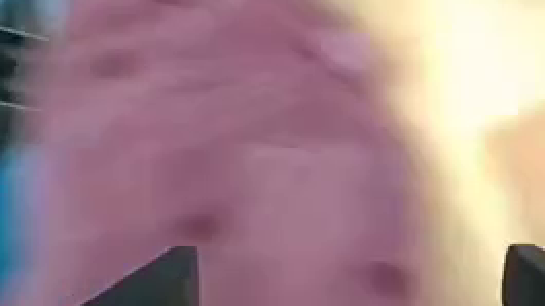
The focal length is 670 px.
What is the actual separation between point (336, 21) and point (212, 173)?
0.067 meters

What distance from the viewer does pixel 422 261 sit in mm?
185

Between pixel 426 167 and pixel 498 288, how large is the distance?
0.133ft

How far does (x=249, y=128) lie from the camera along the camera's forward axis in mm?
208

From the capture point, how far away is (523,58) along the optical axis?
0.177m

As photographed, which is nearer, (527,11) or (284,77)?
(527,11)

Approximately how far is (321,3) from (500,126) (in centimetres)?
8.1

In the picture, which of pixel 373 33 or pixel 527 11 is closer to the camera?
pixel 527 11

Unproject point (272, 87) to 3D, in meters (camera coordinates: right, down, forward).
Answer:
(0.000, -0.021, 0.213)

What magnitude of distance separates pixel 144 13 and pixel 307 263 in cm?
11.4

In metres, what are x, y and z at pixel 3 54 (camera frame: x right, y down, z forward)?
(-0.121, -0.045, 0.305)

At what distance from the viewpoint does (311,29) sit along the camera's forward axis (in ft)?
0.721

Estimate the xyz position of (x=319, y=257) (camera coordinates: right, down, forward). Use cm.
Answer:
(1.4, 2.9, 18.5)

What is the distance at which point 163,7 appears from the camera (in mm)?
241

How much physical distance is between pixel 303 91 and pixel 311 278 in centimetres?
6.0

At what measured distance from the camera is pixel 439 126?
191 mm

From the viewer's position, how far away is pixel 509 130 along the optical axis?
175 mm

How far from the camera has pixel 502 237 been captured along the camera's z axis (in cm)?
17.0

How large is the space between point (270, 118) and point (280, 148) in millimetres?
12

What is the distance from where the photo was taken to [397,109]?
0.203 meters
